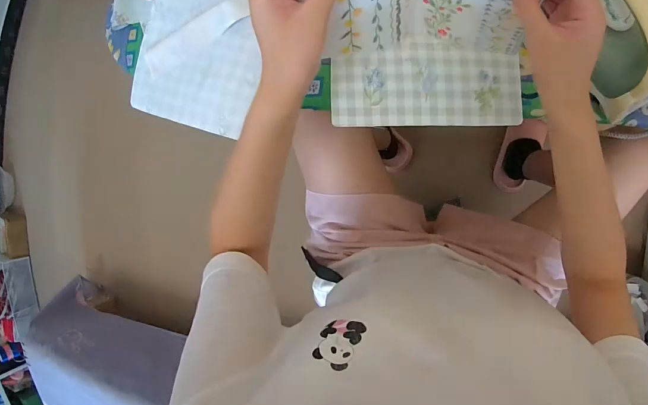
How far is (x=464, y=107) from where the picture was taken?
35.0 centimetres

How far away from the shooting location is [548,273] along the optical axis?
17.69 inches

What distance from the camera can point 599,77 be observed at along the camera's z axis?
0.911 feet

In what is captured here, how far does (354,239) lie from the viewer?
0.519 meters

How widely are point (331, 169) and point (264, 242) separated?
0.169 meters

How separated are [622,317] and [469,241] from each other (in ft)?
0.889

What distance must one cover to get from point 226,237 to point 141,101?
22.8 centimetres

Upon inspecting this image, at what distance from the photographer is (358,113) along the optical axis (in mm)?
375

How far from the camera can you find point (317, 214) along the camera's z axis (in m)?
0.525

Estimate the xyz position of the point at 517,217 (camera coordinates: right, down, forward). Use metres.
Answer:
(0.310, 0.030, 0.534)

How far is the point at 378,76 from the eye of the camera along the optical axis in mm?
365

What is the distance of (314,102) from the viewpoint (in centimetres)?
38.3

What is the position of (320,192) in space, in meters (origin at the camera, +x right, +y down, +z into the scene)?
(-0.005, -0.013, 0.509)

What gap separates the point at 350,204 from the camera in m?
0.498

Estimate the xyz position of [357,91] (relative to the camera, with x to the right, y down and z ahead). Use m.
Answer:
(0.033, -0.116, 0.371)

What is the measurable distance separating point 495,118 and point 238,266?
0.300 metres
